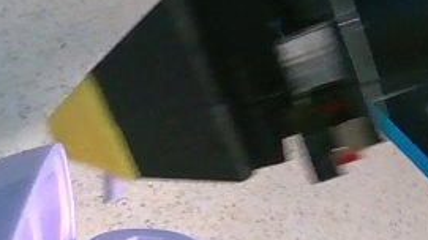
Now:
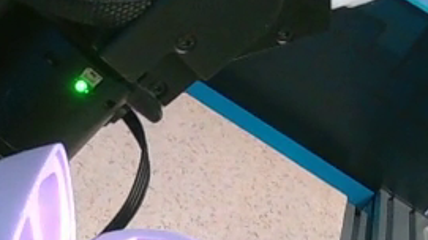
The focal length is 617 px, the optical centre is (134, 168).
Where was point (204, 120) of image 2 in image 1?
hidden
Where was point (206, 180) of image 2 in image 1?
hidden
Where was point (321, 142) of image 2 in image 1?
out of view
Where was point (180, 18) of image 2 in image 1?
moved
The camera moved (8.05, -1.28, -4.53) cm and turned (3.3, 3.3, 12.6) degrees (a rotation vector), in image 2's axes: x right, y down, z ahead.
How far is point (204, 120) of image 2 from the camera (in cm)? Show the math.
In image 1: hidden, so can't triangulate
Estimated depth ≈ 68.4 cm
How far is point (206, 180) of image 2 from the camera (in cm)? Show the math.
In image 1: hidden, so can't triangulate
Estimated depth ≈ 59.4 cm
